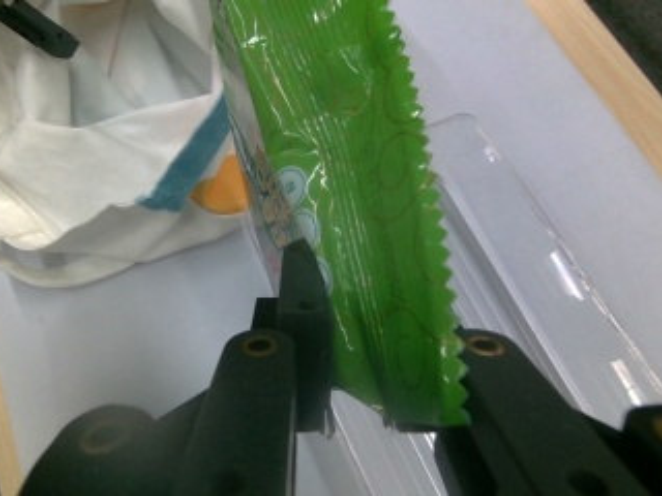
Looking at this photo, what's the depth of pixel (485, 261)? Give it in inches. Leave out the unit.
12.9

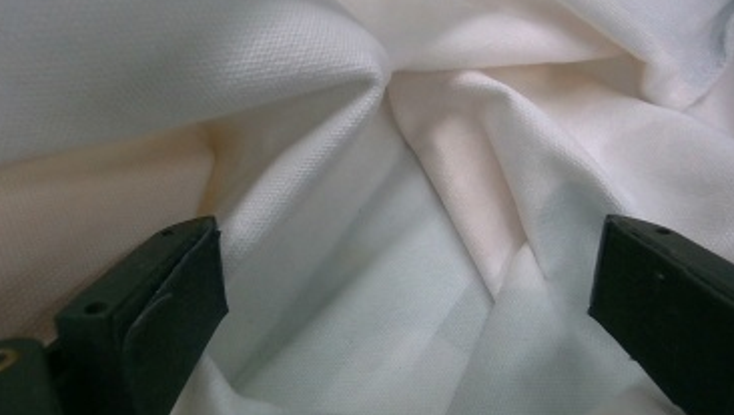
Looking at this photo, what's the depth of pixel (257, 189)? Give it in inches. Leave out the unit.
3.9

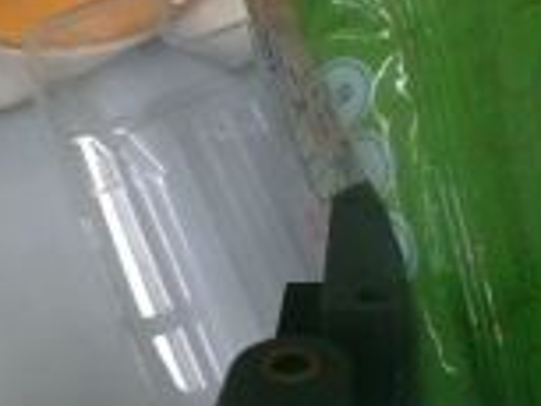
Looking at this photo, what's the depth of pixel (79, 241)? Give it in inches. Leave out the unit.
10.6

